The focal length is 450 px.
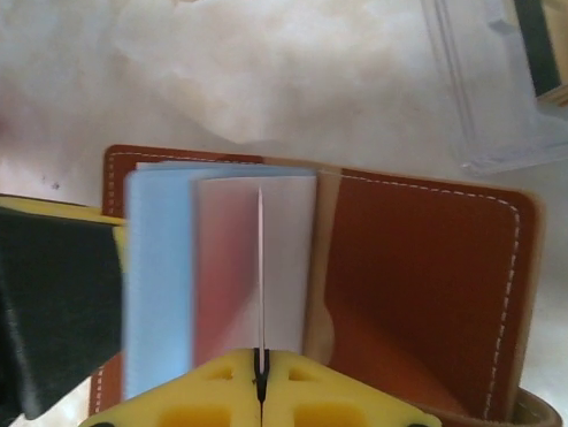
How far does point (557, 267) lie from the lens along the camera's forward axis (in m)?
0.13

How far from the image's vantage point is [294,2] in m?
0.16

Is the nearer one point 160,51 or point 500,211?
point 500,211

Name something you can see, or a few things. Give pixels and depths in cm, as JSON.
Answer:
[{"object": "card holder", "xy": [422, 291], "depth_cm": 13.4}]

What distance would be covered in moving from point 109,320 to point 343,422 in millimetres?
86

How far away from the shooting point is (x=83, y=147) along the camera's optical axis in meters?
0.21

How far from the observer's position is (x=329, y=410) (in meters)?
0.07

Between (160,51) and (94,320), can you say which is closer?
(94,320)

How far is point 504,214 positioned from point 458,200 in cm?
1.2

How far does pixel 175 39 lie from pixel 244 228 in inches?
3.89

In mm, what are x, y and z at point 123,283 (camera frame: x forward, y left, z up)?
(135, 49, -21)

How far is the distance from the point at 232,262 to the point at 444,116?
77 millimetres

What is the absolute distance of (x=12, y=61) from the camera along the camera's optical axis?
0.23m

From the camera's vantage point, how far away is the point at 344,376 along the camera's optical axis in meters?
0.08

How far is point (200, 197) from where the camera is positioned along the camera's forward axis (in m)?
0.12

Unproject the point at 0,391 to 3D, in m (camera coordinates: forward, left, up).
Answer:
(0.119, 0.077, -0.048)

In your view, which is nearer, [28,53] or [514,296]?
[514,296]

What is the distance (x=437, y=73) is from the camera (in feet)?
0.45
